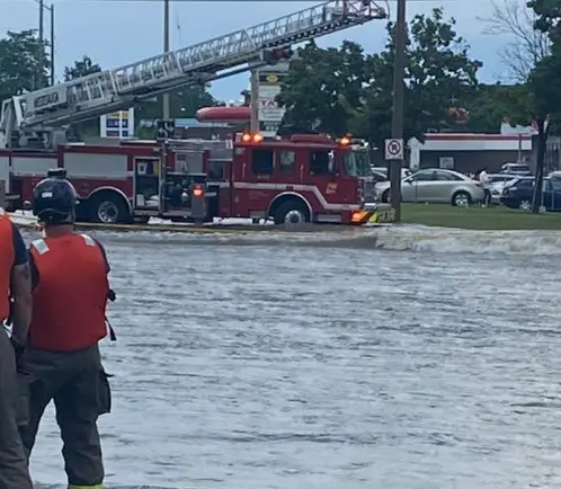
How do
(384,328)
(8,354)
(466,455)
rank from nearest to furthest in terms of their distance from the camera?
1. (8,354)
2. (466,455)
3. (384,328)

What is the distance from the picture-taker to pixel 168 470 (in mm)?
11262

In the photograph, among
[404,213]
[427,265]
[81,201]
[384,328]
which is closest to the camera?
[384,328]

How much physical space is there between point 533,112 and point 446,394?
141 ft

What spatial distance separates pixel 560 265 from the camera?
34290 mm

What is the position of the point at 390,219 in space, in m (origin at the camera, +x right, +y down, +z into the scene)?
(2.89, -0.67, 48.38)

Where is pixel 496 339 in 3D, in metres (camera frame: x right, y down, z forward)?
(2.34, 1.03, 19.92)

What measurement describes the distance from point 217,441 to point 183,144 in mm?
32976

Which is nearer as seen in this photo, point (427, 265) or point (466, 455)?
point (466, 455)

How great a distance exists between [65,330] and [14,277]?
0.79 meters

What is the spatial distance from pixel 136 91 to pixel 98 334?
43.9 m

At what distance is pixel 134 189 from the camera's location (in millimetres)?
45982

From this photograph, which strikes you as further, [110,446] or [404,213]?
[404,213]

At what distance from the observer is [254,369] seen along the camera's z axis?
55.3 feet

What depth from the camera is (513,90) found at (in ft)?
193

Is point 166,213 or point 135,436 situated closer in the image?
point 135,436

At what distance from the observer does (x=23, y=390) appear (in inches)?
366

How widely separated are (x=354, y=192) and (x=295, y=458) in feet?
110

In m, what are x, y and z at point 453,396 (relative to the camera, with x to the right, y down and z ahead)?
(1.42, 1.24, 15.07)

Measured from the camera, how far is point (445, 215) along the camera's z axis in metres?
52.8

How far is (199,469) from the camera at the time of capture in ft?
37.1

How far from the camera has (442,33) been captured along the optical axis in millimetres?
77405

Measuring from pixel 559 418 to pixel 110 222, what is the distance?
32.8m
